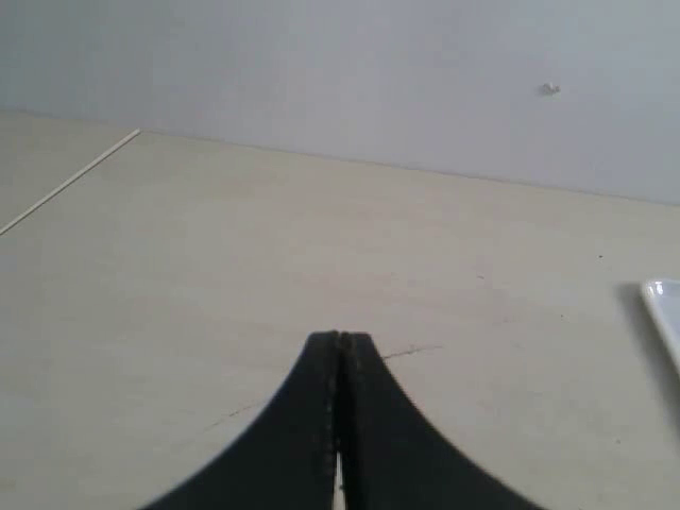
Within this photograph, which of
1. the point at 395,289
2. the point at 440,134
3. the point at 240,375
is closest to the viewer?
the point at 240,375

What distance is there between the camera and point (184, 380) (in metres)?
0.36

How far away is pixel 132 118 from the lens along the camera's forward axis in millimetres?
714

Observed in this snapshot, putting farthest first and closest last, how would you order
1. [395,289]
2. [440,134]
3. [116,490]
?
1. [440,134]
2. [395,289]
3. [116,490]

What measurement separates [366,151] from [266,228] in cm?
21.6

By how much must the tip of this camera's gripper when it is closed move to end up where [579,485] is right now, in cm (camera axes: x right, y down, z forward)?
(14.1, 11.8, 19.3)

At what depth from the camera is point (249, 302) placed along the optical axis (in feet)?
1.42

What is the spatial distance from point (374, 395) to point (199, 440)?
266 mm

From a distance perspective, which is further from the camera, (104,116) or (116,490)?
(104,116)

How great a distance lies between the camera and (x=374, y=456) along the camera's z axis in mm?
70

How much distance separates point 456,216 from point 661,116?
0.894ft

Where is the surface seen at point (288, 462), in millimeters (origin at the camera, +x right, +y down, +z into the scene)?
(-6, 30, 68)

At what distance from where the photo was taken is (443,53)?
0.61m

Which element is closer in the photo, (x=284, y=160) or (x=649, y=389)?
(x=649, y=389)

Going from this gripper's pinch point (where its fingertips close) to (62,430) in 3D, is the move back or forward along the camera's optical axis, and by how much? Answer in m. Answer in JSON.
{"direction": "forward", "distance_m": 0.196}

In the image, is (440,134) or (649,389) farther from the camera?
(440,134)

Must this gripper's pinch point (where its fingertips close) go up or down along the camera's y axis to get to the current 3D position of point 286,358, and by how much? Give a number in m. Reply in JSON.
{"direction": "down", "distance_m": 0.060}

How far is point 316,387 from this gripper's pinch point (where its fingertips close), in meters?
0.03

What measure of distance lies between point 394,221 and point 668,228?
0.32 meters

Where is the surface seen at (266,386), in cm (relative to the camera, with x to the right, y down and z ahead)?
(-4.9, 10.5, 35.8)

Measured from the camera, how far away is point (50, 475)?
0.29 metres

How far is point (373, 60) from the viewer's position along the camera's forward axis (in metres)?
0.63

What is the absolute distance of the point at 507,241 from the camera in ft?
1.80

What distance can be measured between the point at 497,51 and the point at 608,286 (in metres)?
0.29

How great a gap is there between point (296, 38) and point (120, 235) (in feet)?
1.02

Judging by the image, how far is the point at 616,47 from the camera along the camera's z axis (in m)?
0.59

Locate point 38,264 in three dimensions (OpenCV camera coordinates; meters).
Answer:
(-0.257, 0.028, 0.454)
